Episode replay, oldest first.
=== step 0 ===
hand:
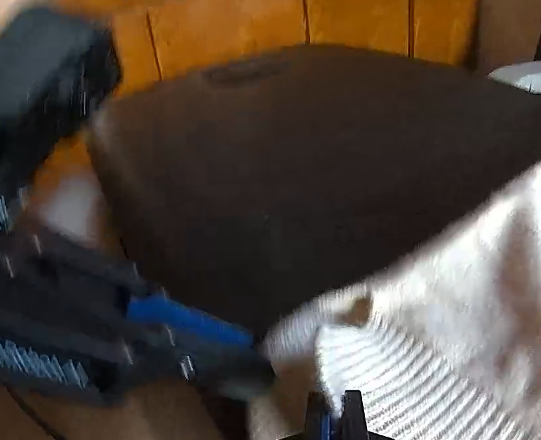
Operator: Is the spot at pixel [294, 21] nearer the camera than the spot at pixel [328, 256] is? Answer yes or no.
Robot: No.
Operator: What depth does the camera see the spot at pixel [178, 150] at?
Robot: 17.9 inches from the camera.
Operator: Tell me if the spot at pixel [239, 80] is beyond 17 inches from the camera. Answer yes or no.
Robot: Yes.
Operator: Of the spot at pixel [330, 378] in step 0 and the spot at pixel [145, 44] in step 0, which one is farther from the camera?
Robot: The spot at pixel [145, 44] in step 0, I'd say.
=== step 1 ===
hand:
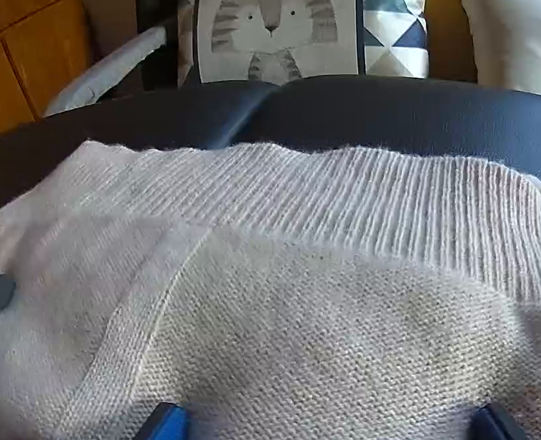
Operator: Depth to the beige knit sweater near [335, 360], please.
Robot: 4.4 inches from the camera.
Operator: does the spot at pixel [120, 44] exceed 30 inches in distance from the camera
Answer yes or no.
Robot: Yes.
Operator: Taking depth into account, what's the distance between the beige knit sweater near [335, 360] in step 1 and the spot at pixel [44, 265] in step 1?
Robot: Estimated: 5.5 inches.
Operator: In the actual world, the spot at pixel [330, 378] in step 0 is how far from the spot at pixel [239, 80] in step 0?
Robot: Straight line: 24.2 inches.
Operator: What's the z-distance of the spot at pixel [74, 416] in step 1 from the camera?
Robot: 4.1 inches or so.
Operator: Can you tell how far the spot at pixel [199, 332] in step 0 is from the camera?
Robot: Maybe 5.7 inches.
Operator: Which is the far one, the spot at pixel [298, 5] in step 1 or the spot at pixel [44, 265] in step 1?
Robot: The spot at pixel [298, 5] in step 1, by depth.
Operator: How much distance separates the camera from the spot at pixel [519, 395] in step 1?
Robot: 3.8 inches or so.
